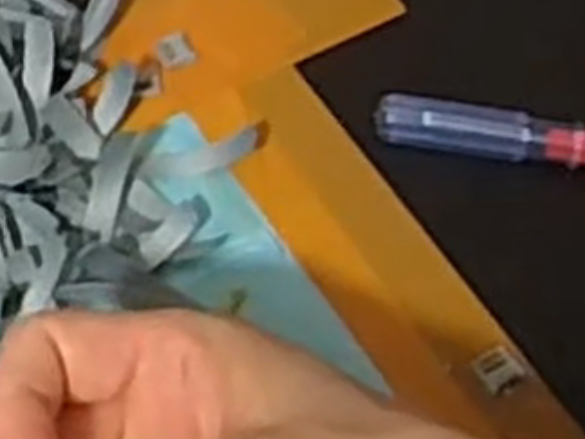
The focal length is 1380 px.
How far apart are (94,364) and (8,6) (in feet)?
0.572

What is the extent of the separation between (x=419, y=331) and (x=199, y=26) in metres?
0.135

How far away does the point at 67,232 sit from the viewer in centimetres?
42.4

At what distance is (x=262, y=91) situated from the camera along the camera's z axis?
1.526 feet

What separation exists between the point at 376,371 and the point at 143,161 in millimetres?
102

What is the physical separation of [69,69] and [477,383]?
6.45 inches

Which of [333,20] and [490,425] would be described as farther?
[333,20]

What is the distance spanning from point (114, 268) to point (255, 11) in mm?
118

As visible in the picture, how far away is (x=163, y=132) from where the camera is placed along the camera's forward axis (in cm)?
45.3

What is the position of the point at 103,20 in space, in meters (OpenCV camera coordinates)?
(-0.065, -0.068, 0.466)

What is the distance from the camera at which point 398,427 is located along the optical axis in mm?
315

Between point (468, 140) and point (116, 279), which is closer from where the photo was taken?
point (116, 279)

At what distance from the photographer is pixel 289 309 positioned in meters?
0.422

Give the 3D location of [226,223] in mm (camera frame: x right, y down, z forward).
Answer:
(-21, 1, 435)

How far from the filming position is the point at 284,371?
1.070 ft

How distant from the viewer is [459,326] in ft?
1.394

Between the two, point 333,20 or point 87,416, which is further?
point 333,20

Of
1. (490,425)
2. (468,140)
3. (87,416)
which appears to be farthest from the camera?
(468,140)

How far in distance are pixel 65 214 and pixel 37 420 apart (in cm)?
13.3

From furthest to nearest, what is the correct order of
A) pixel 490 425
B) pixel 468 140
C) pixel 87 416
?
pixel 468 140 → pixel 490 425 → pixel 87 416

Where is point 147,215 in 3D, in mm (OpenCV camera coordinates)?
(-46, -1, 440)

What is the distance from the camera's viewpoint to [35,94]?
0.435 m

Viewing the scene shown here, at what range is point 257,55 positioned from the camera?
472mm
